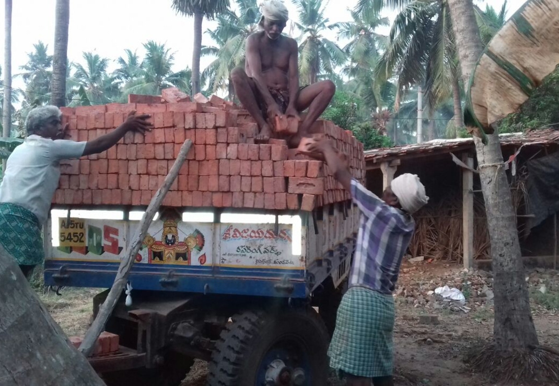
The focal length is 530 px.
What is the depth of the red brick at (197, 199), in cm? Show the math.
Edges: (197, 190), (197, 206)
Physical span ≈ 10.1 cm
Span in pixels = 206 - 190 = 16 px
Distance = focal length · physical span / span in pixels = 530 · 10.1 / 16 = 334.6 cm
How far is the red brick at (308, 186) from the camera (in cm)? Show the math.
Edges: (287, 185), (324, 186)
Physical span ≈ 22.0 cm
Span in pixels = √((324 - 287)² + (186 - 185)²) = 37 px
Distance = focal length · physical span / span in pixels = 530 · 22.0 / 37 = 315.1 cm
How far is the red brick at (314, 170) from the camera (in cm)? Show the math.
Edges: (314, 160), (315, 178)
Physical span ≈ 10.7 cm
Span in pixels = √((315 - 314)² + (178 - 160)²) = 18 px
Distance = focal length · physical span / span in pixels = 530 · 10.7 / 18 = 315.1 cm
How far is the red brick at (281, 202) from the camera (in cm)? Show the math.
Edges: (280, 192), (280, 209)
Physical span ≈ 10.4 cm
Span in pixels = 209 - 192 = 17 px
Distance = focal length · physical span / span in pixels = 530 · 10.4 / 17 = 324.2 cm
